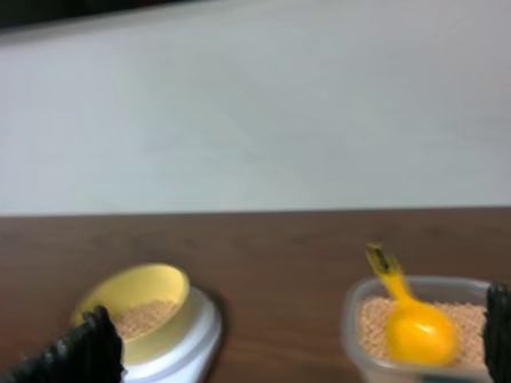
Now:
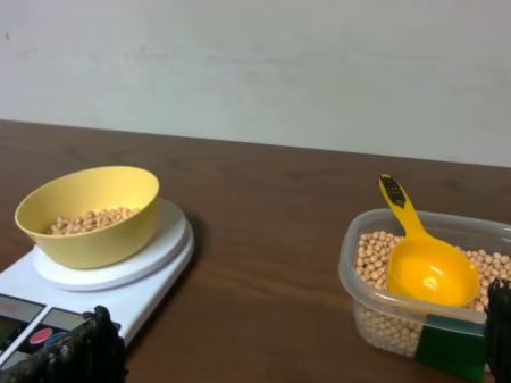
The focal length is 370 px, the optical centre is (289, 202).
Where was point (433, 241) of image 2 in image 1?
[419, 306]
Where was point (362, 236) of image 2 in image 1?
[361, 306]
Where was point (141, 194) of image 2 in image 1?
[171, 288]
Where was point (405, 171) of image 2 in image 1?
[395, 223]
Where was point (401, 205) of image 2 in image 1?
[390, 274]
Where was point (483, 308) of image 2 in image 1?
[466, 360]
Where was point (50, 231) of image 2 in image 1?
hidden
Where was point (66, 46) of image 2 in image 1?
[81, 147]
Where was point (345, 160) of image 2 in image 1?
[341, 219]
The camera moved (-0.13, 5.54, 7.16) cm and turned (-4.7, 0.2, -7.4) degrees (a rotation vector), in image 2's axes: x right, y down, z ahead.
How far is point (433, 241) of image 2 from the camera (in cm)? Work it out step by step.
In image 1: (419, 306)
Lens distortion: small
Corrected for the turn = (419, 306) rotated by (4.7, -0.2, 7.4) degrees = (403, 289)
Parallax in y = 289 - 241 = 48 px
Pixels from centre = 289 - 202 = 87 px
Depth = (focal length * move down - pixels from centre * move ahead) / parallax = (370 * 5.54 - 87 * 7.16) / 48 = (2049.8 - 622.92) / 48 = 1426.88 / 48 = 29.7 cm
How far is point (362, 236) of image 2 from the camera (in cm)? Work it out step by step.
In image 1: (361, 306)
Lens distortion: small
Corrected for the turn = (361, 306) rotated by (4.7, -0.2, 7.4) degrees = (346, 282)
Parallax in y = 282 - 236 = 46 px
Pixels from centre = 282 - 202 = 80 px
Depth = (focal length * move down - pixels from centre * move ahead) / parallax = (370 * 5.54 - 80 * 7.16) / 46 = (2049.8 - 572.8) / 46 = 1477 / 46 = 32.1 cm
